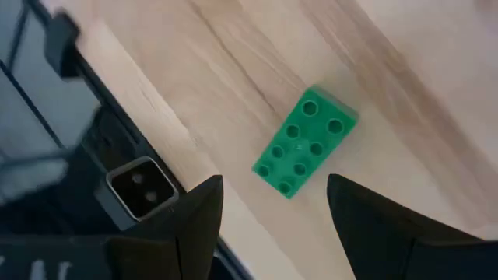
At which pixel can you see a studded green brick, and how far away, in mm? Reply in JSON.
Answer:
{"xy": [305, 142], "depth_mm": 145}

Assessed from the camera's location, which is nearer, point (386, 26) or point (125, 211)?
point (386, 26)

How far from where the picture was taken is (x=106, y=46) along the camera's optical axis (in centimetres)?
21.1

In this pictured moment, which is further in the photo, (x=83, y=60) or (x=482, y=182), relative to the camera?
(x=83, y=60)

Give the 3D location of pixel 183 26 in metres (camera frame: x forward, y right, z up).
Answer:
(0.173, -0.046, 0.080)

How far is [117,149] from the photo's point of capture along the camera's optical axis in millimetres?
209

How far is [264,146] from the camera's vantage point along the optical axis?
17.5 cm

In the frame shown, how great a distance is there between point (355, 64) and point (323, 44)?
0.02 meters

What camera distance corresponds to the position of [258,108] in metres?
0.17

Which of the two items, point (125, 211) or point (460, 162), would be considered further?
point (125, 211)

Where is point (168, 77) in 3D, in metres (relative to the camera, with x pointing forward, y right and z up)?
(0.193, -0.063, 0.048)

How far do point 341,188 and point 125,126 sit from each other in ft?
0.67

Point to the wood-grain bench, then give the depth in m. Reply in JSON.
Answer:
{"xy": [405, 71], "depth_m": 0.127}

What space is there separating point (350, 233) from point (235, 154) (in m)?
0.11

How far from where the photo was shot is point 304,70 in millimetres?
148

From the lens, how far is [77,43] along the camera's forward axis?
22.4cm

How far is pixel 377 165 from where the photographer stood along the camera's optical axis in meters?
0.15

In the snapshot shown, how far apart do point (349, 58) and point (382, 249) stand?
0.10m

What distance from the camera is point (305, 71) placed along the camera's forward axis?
0.486ft
